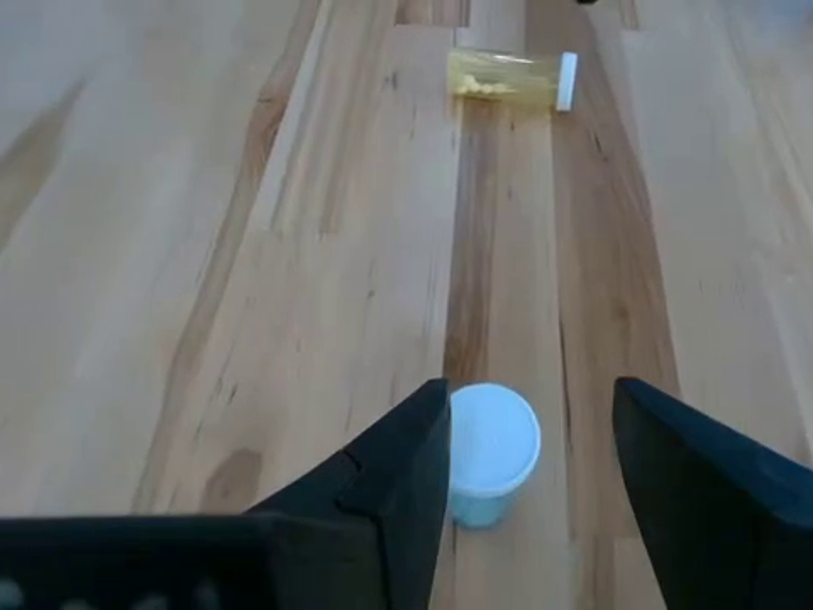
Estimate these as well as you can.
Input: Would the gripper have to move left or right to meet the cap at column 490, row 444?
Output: left
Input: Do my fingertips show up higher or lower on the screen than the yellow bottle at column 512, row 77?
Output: lower
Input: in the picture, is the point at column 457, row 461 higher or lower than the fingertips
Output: lower
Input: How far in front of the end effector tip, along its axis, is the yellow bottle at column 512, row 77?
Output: 21 cm
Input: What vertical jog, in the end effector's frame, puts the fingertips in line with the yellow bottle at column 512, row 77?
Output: up: 7 cm
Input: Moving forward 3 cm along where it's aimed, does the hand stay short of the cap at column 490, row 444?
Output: no
